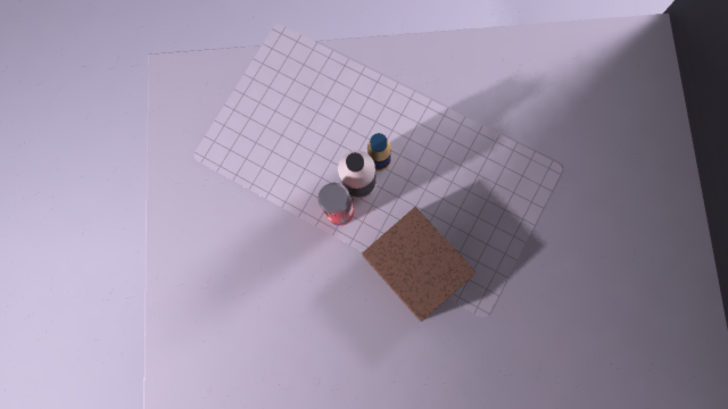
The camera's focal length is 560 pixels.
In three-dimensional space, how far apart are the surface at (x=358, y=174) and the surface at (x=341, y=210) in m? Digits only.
0.07
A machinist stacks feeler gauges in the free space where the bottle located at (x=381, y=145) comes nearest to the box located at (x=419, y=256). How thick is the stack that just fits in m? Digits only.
0.10
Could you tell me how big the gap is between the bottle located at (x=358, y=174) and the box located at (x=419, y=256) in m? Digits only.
0.08
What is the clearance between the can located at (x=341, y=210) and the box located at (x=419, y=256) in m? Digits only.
0.06
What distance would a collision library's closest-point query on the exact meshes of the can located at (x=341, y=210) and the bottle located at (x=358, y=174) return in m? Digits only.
0.01
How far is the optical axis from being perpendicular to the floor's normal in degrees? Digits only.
79
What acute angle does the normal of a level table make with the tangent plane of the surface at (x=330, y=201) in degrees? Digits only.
90
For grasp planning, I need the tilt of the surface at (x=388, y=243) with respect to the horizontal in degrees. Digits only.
0
